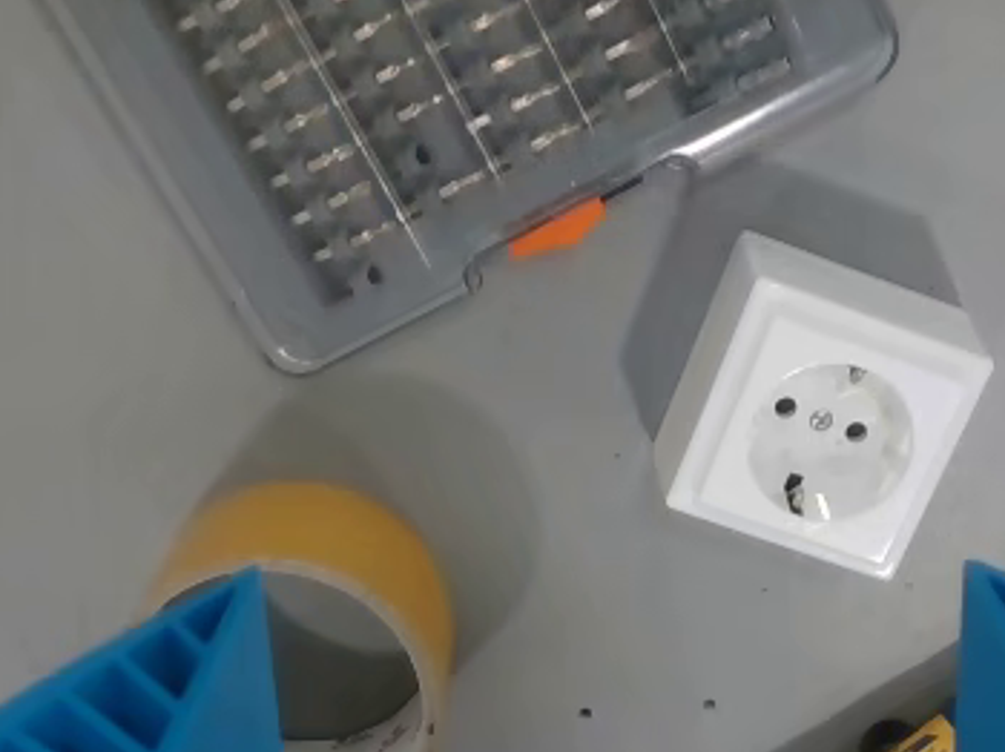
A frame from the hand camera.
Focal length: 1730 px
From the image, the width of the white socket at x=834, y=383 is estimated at 70 millimeters.
